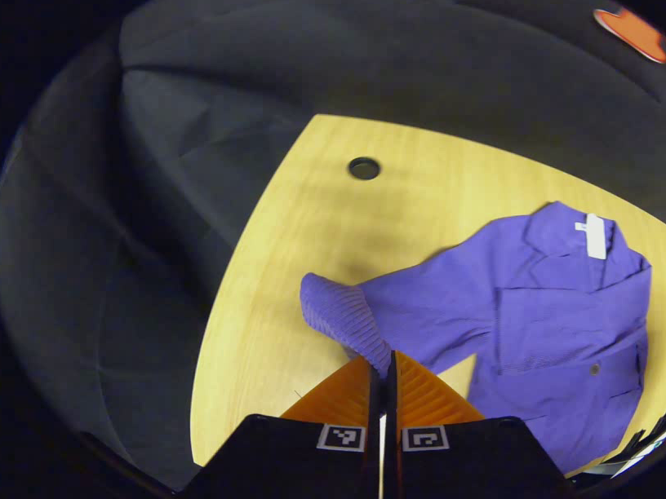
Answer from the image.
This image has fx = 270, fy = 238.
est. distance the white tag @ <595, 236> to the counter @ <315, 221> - 496 millimeters
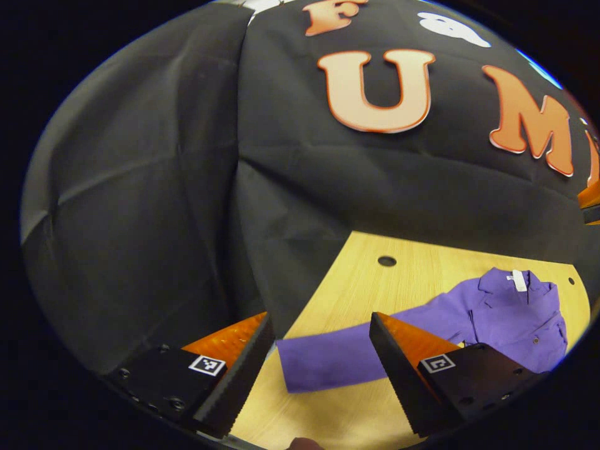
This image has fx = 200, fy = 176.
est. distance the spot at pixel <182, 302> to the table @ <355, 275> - 523 millimeters
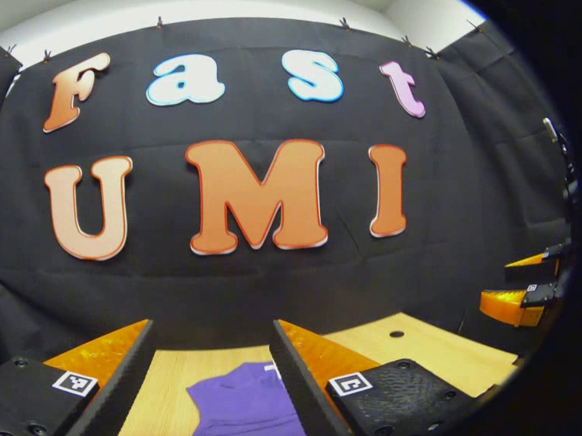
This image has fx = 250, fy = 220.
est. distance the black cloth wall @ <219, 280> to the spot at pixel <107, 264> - 315 millimeters
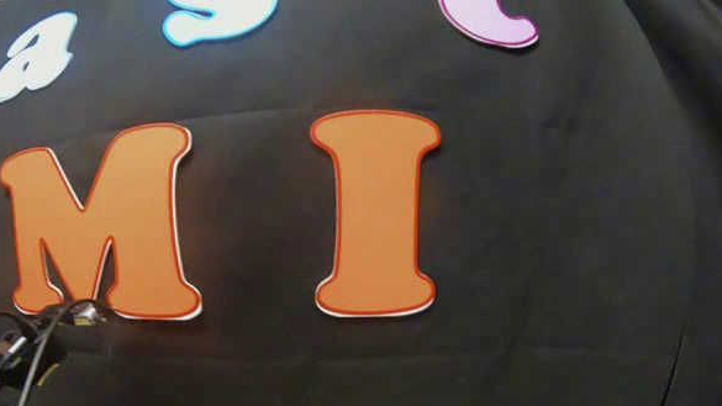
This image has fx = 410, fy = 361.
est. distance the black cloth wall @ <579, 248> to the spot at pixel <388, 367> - 354 millimeters
